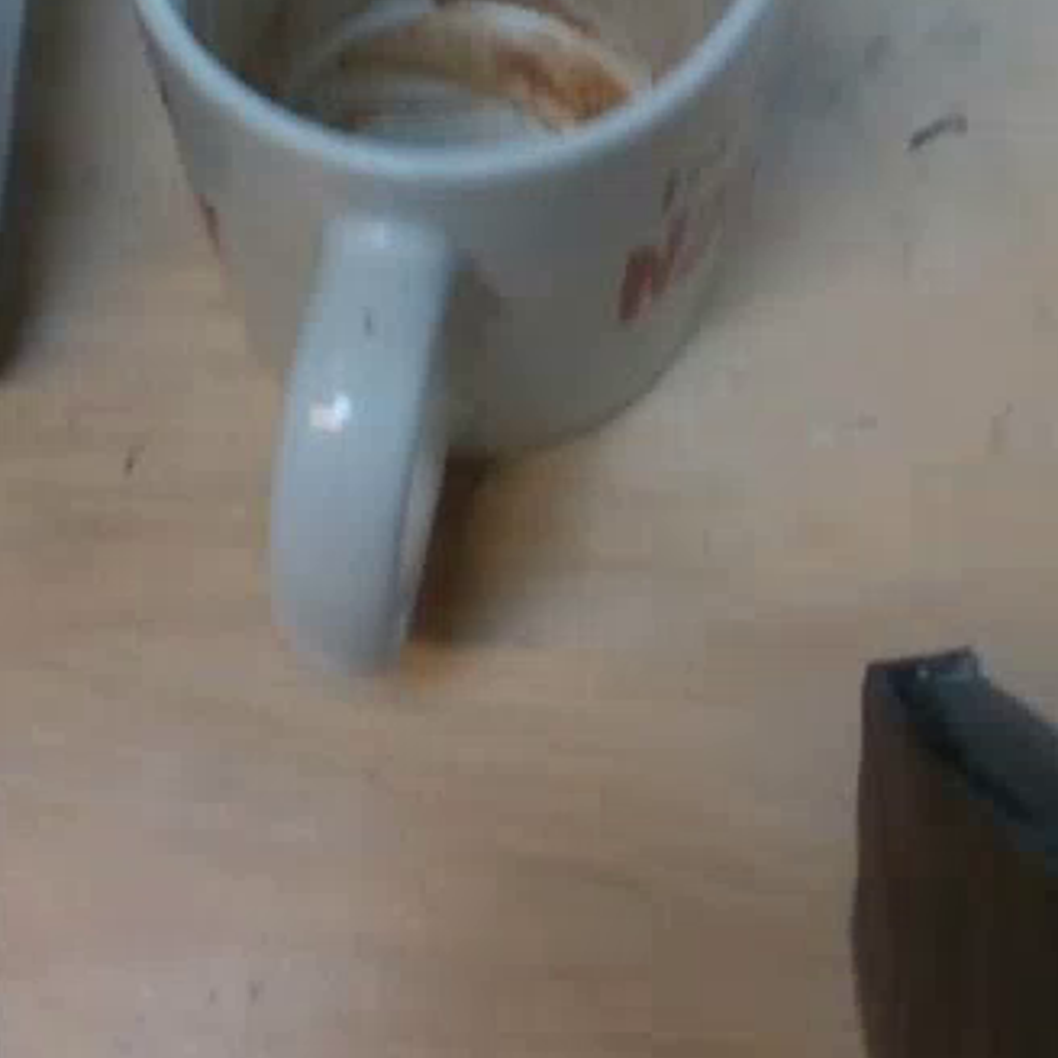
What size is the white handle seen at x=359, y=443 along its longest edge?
55 millimetres

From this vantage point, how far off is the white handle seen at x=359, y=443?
226 millimetres

